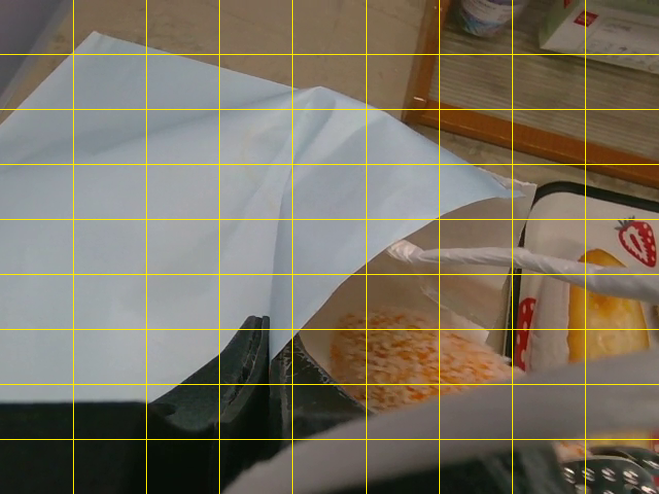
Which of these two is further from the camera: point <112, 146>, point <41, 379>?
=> point <112, 146>
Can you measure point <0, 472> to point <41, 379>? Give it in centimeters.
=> 25.8
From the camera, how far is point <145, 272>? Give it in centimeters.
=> 25.1
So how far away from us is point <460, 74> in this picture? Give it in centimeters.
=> 40.8
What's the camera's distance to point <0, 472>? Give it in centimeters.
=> 2.8
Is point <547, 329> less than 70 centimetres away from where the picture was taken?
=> yes
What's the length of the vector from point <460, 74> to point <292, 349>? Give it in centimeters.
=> 37.2
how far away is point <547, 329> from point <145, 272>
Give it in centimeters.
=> 27.3
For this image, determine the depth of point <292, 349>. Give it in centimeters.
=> 10.8
